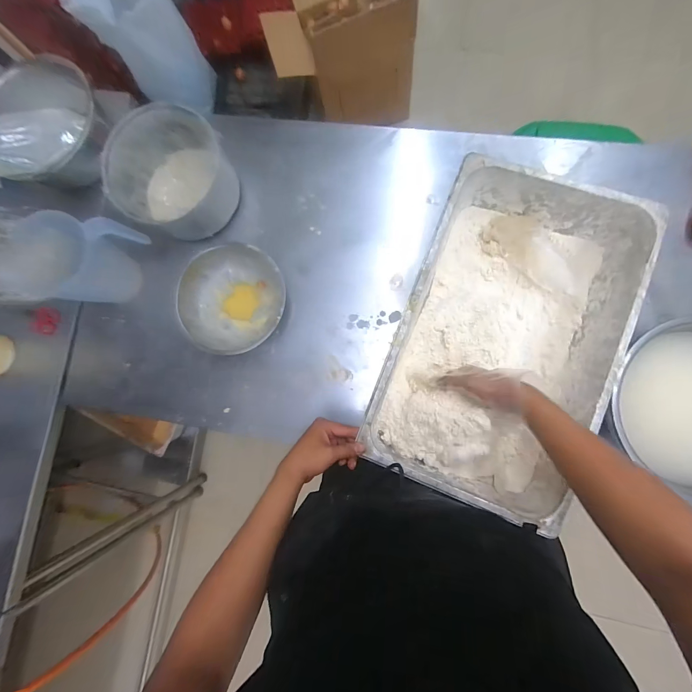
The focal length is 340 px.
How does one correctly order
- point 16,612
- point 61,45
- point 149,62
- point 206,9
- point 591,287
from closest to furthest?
1. point 591,287
2. point 16,612
3. point 149,62
4. point 61,45
5. point 206,9

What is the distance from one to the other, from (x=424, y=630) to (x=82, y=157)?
104.9 centimetres

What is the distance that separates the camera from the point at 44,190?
764mm

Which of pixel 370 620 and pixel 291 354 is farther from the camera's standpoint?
pixel 291 354

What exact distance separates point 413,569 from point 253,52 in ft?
7.295

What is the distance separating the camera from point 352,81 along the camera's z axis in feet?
4.482

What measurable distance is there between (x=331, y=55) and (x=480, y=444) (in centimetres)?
147.6

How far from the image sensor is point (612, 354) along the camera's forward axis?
514mm

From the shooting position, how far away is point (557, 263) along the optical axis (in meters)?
0.597

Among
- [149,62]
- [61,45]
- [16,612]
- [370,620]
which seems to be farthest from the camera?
[61,45]

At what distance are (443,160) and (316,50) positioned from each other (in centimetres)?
92.5

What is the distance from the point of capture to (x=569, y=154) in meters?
0.684

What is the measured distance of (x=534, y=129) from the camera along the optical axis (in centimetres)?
103.3

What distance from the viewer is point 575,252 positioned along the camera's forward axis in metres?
0.644

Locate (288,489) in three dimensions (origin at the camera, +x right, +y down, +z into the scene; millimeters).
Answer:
(-83, 209, 491)

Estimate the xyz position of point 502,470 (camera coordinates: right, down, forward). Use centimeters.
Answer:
(28.5, 22.6, 61.3)

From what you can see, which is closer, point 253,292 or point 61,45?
point 253,292

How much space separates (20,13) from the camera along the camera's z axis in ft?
3.969

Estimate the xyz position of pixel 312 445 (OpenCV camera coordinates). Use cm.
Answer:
(-5.0, 14.9, 50.5)

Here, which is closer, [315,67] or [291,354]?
[291,354]

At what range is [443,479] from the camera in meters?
0.530

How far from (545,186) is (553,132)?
0.648 m

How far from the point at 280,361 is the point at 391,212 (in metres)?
0.404
